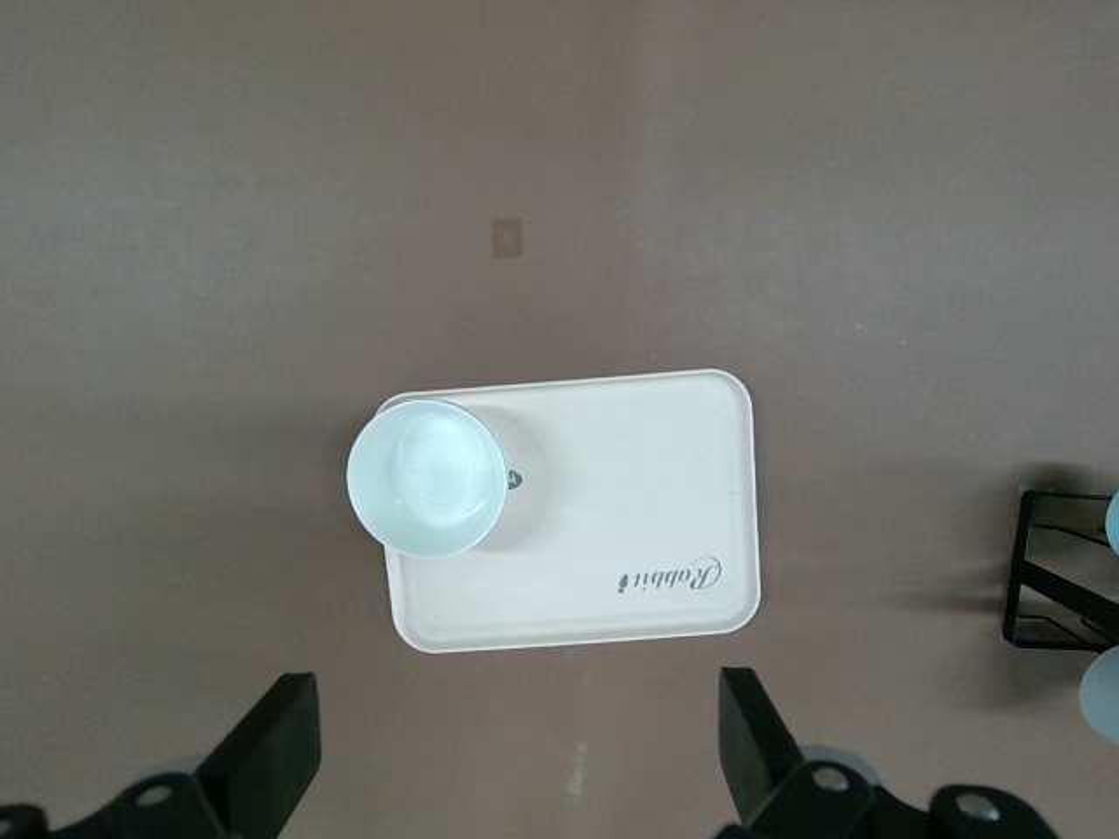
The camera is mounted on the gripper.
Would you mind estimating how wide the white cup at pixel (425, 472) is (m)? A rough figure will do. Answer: 0.12 m
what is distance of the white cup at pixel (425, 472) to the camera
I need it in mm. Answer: 544 mm
